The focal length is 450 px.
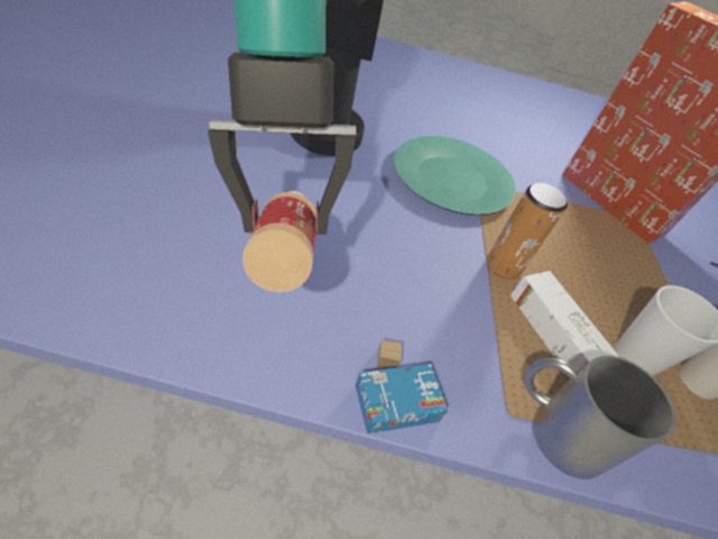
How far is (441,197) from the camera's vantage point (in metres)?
0.72

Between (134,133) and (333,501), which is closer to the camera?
(134,133)

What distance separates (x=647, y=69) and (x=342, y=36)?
464 mm

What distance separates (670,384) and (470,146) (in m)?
0.49

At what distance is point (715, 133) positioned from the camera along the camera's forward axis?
628 millimetres

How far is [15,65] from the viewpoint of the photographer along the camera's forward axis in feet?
2.51

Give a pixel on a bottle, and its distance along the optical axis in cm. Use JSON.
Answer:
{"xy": [282, 244], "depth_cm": 35.0}

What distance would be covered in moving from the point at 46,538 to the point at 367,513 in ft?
2.09

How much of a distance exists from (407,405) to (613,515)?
98.1cm

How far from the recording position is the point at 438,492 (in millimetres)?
1052

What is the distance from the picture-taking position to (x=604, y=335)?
0.59 metres

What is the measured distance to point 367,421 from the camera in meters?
0.44

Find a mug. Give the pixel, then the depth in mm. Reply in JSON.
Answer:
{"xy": [586, 428], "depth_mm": 408}

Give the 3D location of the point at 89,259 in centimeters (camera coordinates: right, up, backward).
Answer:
(-31.9, 1.1, -52.7)

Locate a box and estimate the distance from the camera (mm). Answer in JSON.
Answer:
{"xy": [399, 398], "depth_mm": 448}

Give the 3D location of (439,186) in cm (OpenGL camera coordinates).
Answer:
(13.4, 13.7, -74.2)

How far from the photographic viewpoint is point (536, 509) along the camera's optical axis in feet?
3.50

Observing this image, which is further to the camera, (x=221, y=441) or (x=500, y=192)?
(x=221, y=441)

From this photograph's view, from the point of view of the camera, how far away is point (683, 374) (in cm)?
56.5

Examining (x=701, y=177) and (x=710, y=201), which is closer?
(x=701, y=177)
